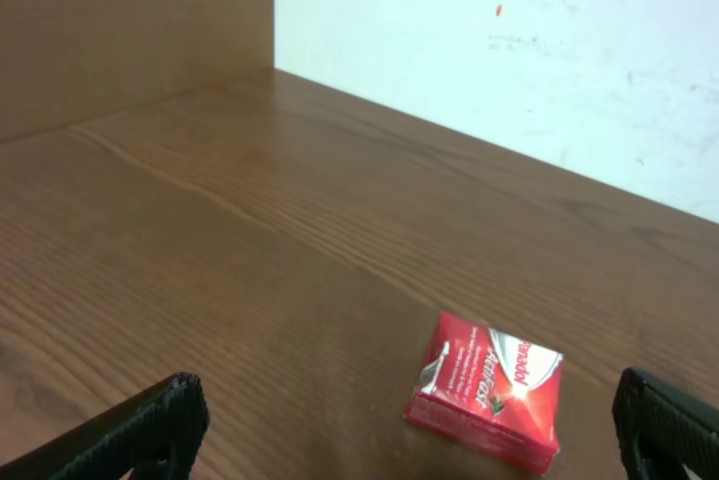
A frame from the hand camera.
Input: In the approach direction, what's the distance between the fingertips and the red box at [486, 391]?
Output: 4.5in
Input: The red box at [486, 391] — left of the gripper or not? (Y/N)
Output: N
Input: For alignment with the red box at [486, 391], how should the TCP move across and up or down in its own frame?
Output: right 2.0in, down 4.5in
